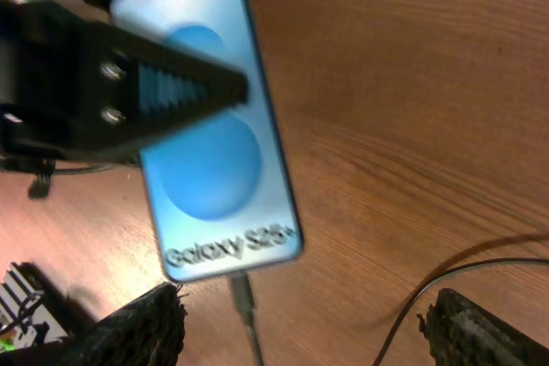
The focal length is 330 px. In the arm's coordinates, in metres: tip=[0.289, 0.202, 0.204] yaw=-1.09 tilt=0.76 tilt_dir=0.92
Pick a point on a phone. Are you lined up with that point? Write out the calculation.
Phone: pixel (227, 225)
Going straight down, the gripper lands at: (403, 277)
Gap right in the picture: about -0.058 m
Gap up in the picture: about 0.029 m
Picture right, in the arm's axes = (cos(yaw), sin(yaw)) = (cos(-1.09), sin(-1.09)) = (0.462, -0.887)
Picture up, in the arm's axes = (-sin(yaw), cos(yaw)) = (0.887, 0.462)
Move = gap right * picture right + gap up * picture up = -0.058 * (0.462, -0.887) + 0.029 * (0.887, 0.462) = (-0.001, 0.065) m
Target = tip + move = (0.289, 0.202) + (-0.001, 0.065) = (0.288, 0.267) m
Length of the move = sqrt((-0.001)^2 + 0.065^2) = 0.065 m
Lined up (within 0.02 m)? 0.065 >= 0.02, so no
